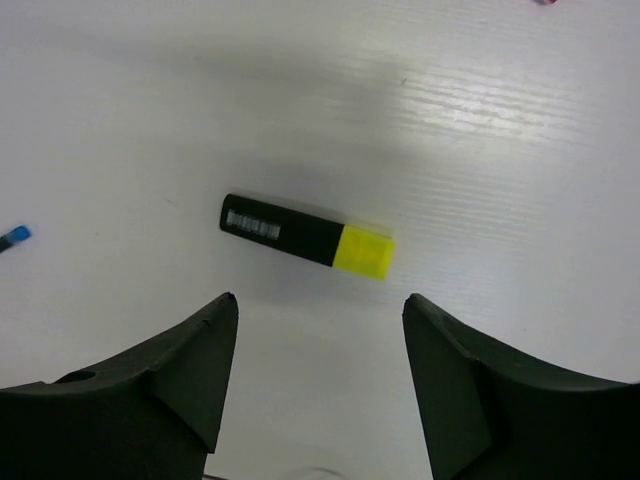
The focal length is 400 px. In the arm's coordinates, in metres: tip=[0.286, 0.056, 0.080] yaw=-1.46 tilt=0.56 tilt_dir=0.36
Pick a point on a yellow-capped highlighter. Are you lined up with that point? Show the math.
Yellow-capped highlighter: pixel (332, 244)
Going straight down, the gripper lands at: (342, 238)
Offset right in the image ≈ -0.006 m
Offset up in the image ≈ -0.004 m
Image right, in the arm's axes = (cos(yaw), sin(yaw)) = (cos(-1.46), sin(-1.46)) = (0.111, -0.994)
Image up, in the arm's axes = (-sin(yaw), cos(yaw)) = (0.994, 0.111)
Move = offset right · image right + offset up · image up = -0.006 · (0.111, -0.994) + (-0.004) · (0.994, 0.111) = (-0.005, 0.006) m
Target = tip + move = (0.286, 0.056) + (-0.005, 0.006) = (0.281, 0.062) m
Distance to move = √((-0.005)² + 0.006²) = 0.008 m
Lined up (within 0.02 m)? 0.008 < 0.02, so yes
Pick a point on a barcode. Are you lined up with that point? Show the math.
Barcode: pixel (243, 222)
Going straight down, the gripper lands at: (342, 238)
Offset right in the image ≈ -0.059 m
Offset up in the image ≈ 0.007 m
Image right, in the arm's axes = (cos(yaw), sin(yaw)) = (cos(-1.46), sin(-1.46)) = (0.111, -0.994)
Image up, in the arm's axes = (-sin(yaw), cos(yaw)) = (0.994, 0.111)
Move = offset right · image right + offset up · image up = -0.059 · (0.111, -0.994) + 0.007 · (0.994, 0.111) = (0.000, 0.059) m
Target = tip + move = (0.286, 0.056) + (0.000, 0.059) = (0.286, 0.115) m
Distance to move = √(0.000² + 0.059²) = 0.059 m
Lined up (within 0.02 m)? 0.059 ≥ 0.02, so no
